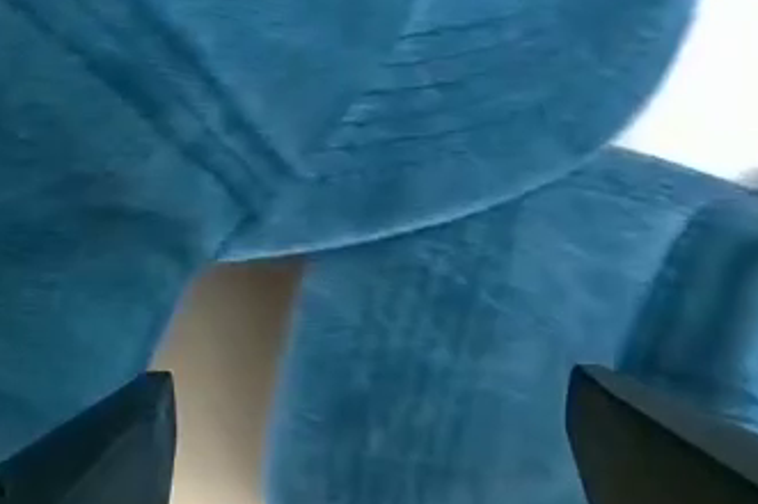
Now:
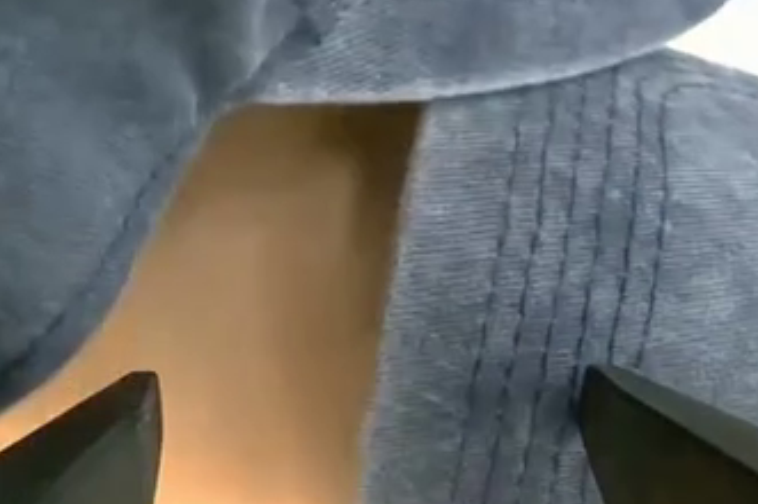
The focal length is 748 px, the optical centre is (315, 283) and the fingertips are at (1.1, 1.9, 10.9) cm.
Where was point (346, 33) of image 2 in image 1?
[283, 212]
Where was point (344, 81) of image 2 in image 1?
[283, 242]
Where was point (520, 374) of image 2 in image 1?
[374, 406]
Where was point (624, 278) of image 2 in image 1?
[458, 343]
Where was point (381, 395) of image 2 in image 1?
[277, 413]
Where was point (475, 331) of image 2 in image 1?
[343, 374]
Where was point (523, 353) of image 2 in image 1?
[377, 392]
